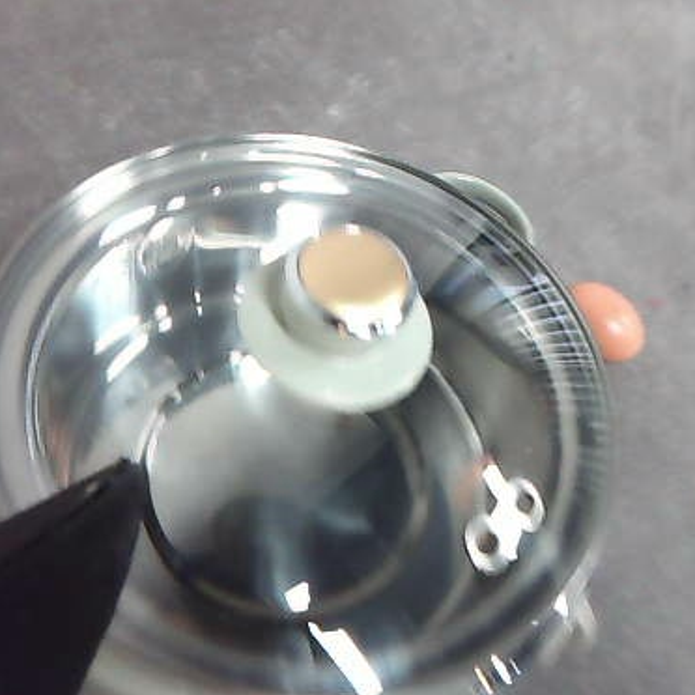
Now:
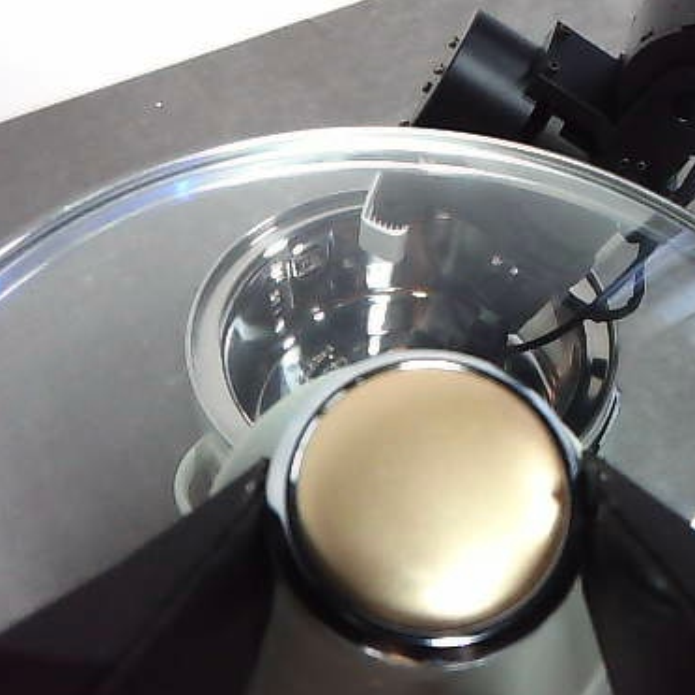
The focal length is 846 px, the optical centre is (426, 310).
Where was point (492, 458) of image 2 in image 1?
moved
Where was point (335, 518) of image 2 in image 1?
moved
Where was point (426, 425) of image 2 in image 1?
moved
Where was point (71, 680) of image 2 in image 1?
on the gripper
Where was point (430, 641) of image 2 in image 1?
moved
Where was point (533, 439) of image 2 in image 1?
moved
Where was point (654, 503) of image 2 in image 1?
on the gripper
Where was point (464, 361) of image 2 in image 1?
moved
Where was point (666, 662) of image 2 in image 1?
on the gripper
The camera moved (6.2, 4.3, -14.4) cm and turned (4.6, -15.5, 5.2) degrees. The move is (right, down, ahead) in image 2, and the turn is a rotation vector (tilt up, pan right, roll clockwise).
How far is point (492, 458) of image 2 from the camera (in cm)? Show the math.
In image 1: it moved, so can't triangulate
Depth by eye ≈ 11.2 cm
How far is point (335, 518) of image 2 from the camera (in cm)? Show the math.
In image 1: it moved, so can't triangulate
Depth by eye ≈ 10.7 cm
